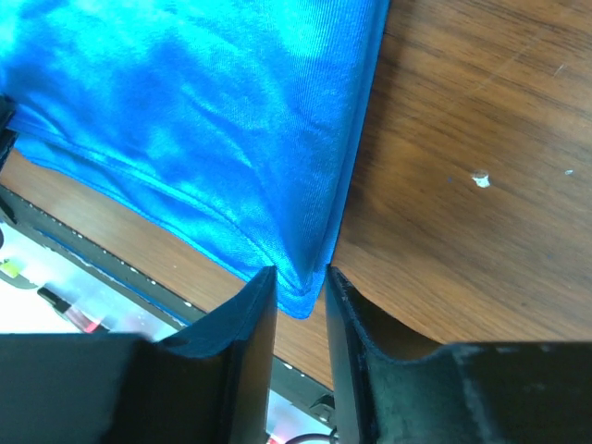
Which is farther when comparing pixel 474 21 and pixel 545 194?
pixel 545 194

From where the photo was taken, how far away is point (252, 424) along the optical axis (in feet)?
0.259

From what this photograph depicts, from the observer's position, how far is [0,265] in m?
0.783

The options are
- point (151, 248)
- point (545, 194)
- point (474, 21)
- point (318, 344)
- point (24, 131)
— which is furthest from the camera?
point (151, 248)

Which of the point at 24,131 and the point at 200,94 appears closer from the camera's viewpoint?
the point at 200,94

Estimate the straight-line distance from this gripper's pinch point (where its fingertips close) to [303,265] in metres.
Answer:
0.004

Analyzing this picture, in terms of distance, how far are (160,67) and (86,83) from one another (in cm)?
5.5

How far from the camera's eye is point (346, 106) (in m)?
0.102

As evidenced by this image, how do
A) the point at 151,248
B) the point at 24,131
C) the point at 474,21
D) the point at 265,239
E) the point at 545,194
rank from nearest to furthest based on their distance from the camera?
the point at 474,21 → the point at 545,194 → the point at 265,239 → the point at 24,131 → the point at 151,248

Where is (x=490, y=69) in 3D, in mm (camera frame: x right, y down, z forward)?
(44, -37, 84)

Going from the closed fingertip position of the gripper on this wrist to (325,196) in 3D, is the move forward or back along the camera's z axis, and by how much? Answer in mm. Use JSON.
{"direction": "back", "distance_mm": 23}

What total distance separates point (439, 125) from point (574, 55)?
0.032 metres

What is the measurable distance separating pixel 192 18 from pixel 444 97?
7.8cm

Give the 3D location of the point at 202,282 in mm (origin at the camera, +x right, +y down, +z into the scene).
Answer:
(-82, 44, 294)

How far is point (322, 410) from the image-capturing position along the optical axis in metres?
0.366

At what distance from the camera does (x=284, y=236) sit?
5.87 inches

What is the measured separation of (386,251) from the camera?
151 mm

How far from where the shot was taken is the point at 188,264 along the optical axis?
0.278 metres

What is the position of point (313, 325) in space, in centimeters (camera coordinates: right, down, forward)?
(0.7, 6.6, 24.7)

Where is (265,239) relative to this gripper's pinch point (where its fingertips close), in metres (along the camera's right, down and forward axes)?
(-0.015, -0.013, 0.011)

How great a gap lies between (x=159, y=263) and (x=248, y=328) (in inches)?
10.02

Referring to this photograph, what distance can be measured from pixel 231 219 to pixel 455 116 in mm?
106

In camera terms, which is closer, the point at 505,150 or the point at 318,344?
the point at 505,150

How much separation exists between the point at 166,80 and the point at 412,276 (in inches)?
4.93

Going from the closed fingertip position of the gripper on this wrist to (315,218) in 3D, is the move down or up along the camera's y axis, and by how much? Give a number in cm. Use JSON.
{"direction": "up", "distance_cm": 2.1}

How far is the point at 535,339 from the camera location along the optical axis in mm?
146

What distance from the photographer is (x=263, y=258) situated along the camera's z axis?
179 mm
